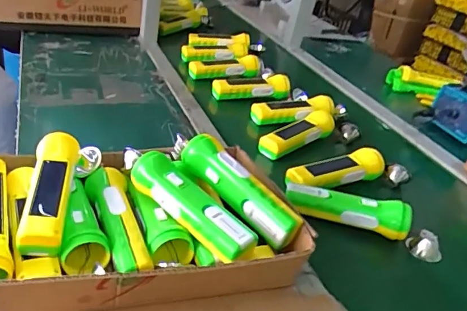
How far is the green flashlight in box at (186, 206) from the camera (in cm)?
49.5
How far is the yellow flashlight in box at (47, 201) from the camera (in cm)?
48.9
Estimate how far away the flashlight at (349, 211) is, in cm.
61.4
